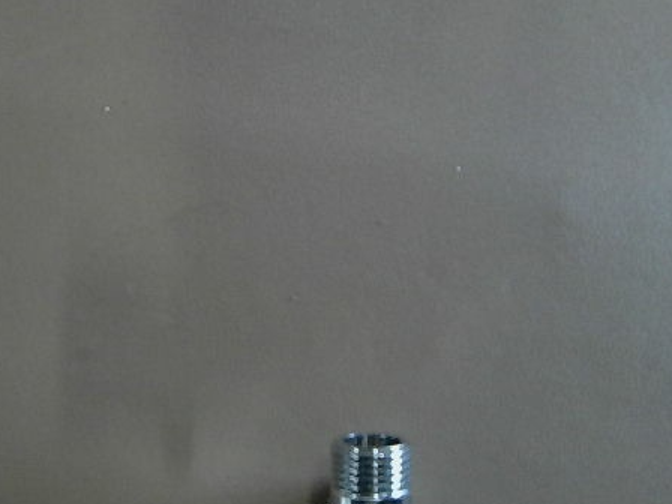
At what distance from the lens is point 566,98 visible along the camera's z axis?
213 mm

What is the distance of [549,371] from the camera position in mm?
211

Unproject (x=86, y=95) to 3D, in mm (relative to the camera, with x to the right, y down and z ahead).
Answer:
(-76, -48, 207)

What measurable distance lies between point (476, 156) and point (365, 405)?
0.082 metres

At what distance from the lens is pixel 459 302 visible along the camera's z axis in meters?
0.210

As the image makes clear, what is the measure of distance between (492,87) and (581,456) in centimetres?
11.3

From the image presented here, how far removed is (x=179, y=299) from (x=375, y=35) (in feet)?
0.328

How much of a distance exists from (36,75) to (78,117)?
1.8cm

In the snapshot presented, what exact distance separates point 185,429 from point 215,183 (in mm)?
74

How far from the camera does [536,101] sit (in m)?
0.212

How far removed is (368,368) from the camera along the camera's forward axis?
208mm

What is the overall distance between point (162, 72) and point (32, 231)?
62mm

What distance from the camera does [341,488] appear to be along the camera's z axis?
175 mm

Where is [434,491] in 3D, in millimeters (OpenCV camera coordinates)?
(29, 71, 208)

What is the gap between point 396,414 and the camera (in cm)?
20.8

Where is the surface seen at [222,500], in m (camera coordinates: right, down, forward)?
(-0.034, 0.074, 0.206)

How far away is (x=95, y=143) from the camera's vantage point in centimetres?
20.7

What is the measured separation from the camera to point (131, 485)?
0.205 m
